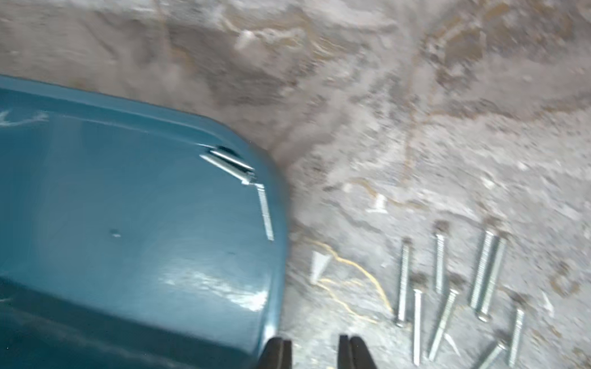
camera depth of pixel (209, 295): 246 millimeters
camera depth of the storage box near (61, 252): 266 millimeters
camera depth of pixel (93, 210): 256 millimeters
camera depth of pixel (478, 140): 201 millimeters
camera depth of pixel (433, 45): 199 millimeters
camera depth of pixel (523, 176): 198 millimeters
